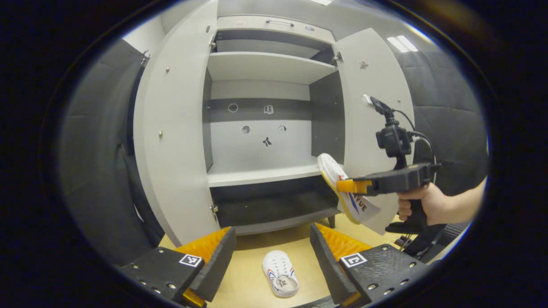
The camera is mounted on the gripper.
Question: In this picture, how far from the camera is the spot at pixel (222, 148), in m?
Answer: approx. 0.598 metres

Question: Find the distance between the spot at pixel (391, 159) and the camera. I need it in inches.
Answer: approx. 11.9 inches

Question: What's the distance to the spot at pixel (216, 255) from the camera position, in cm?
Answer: approx. 7.5 centimetres

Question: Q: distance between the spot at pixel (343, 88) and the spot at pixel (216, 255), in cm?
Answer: approx. 62.3 centimetres

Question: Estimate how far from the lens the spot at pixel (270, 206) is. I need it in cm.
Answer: approx. 54.2 centimetres

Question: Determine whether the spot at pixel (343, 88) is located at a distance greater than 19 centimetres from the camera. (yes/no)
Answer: yes

